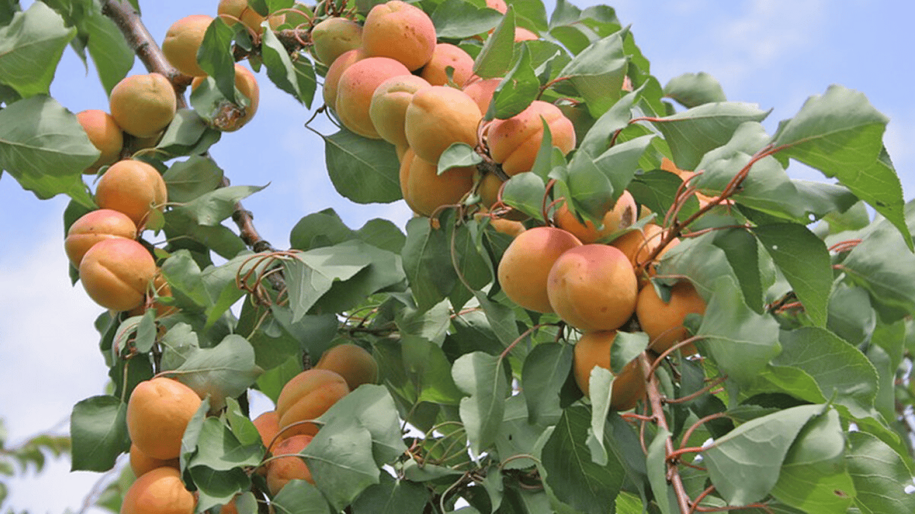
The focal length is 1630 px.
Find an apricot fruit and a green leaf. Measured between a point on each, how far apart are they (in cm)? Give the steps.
Apricot fruit: pixel (593, 287), depth ≈ 80.4 cm
Green leaf: pixel (845, 149), depth ≈ 79.6 cm
Offset across the image ≈ 14.0 cm
Depth offset = 80.4 - 79.6 = 0.8 cm
Straight-line distance = sqrt(offset across the image^2 + depth offset^2) = sqrt(14.0^2 + 0.8^2) = 14.0 cm
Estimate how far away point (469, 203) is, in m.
0.900
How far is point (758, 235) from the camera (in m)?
0.833
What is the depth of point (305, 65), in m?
1.200
